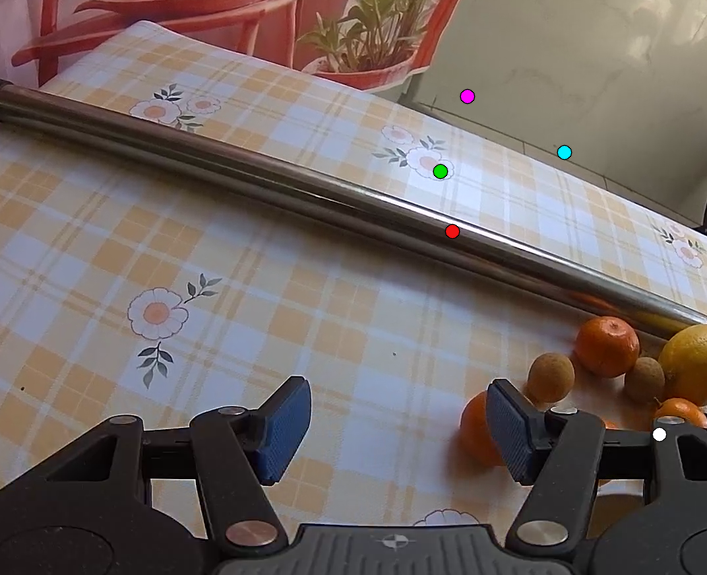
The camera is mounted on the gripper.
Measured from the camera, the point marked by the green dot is 369 mm away.
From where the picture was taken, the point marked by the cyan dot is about 1392 mm away.
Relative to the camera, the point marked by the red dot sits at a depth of 287 mm.
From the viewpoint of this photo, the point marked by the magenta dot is 1320 mm away.
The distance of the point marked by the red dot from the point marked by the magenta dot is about 1185 mm.
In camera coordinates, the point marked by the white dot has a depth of 80 mm.
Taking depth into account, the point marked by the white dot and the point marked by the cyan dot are 1507 mm apart.
